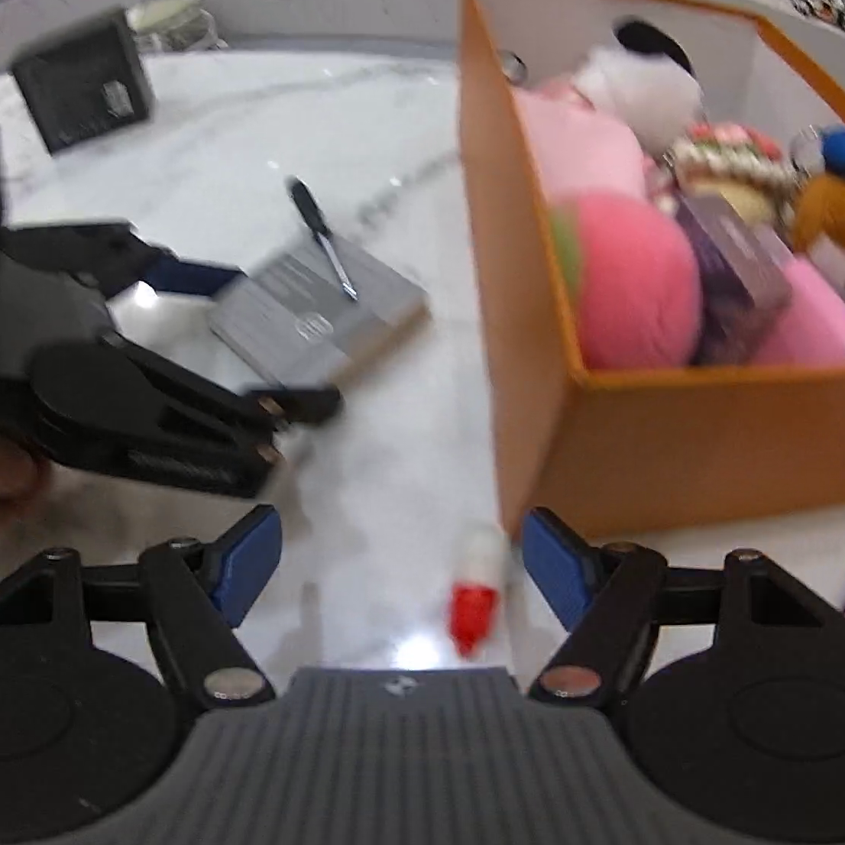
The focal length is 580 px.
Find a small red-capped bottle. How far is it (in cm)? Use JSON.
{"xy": [484, 552], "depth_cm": 19.9}
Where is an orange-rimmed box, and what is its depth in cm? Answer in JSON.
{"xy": [624, 452], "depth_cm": 14.6}
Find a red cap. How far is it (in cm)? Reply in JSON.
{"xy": [475, 603], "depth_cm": 18.8}
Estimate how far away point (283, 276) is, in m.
0.278
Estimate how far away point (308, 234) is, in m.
0.294
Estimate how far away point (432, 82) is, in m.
0.414
